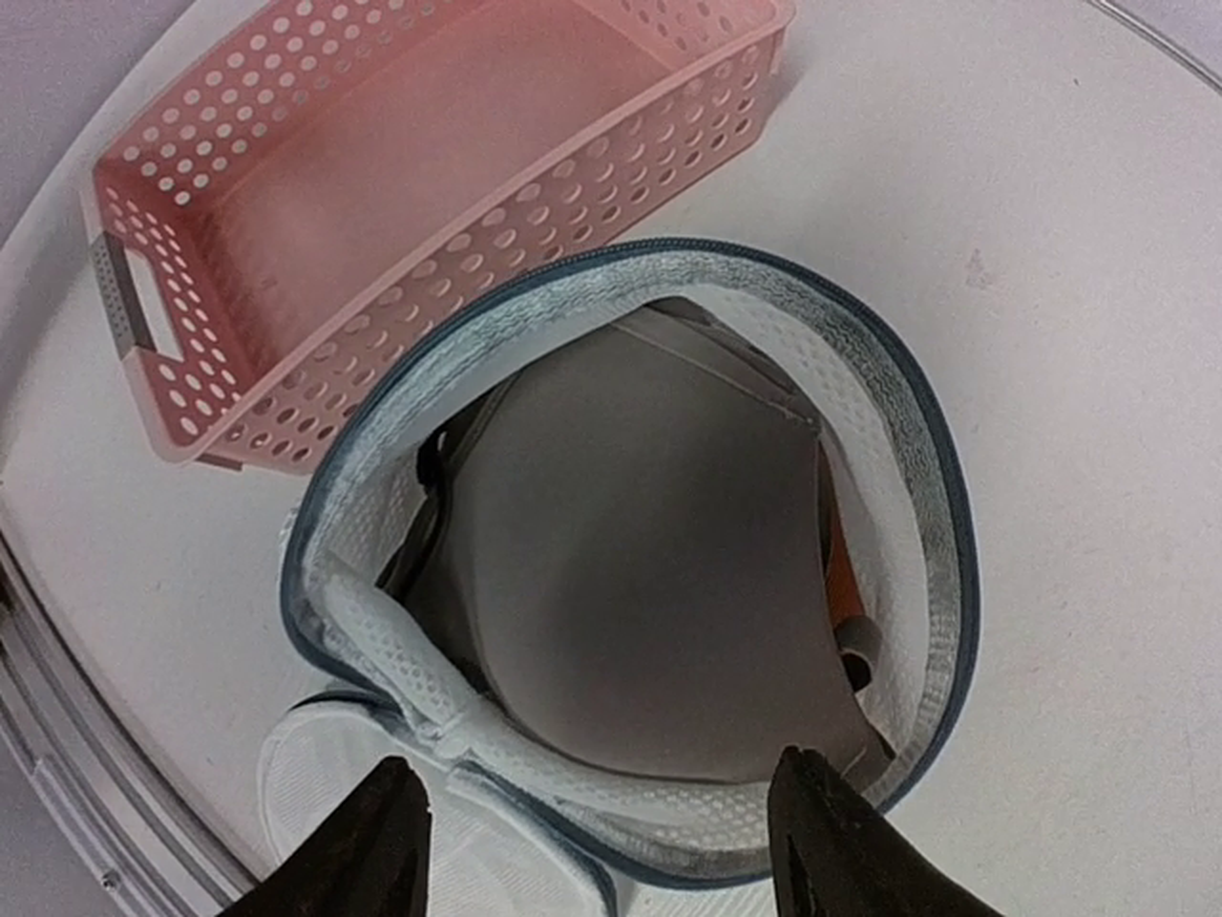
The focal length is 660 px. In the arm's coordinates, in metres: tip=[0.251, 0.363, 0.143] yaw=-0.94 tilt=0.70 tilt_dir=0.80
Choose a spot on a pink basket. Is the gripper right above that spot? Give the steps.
Pink basket: at (363, 163)
Where the gripper would land: (639, 720)
Gap right in the image ≈ -0.146 m
Gap up in the image ≈ 0.258 m
Image right, in the arm's axes = (cos(yaw), sin(yaw)) = (cos(-0.94), sin(-0.94)) = (0.590, -0.808)
Image up, in the arm's axes = (-sin(yaw), cos(yaw)) = (0.808, 0.590)
Move = gap right × image right + gap up × image up = -0.146 × (0.590, -0.808) + 0.258 × (0.808, 0.590) = (0.122, 0.270) m
New position = tip + move = (0.251, 0.363) + (0.122, 0.270) = (0.373, 0.633) m
Distance to move = √(0.122² + 0.270²) = 0.296 m
Lined up (within 0.02 m)? 0.296 ≥ 0.02, so no
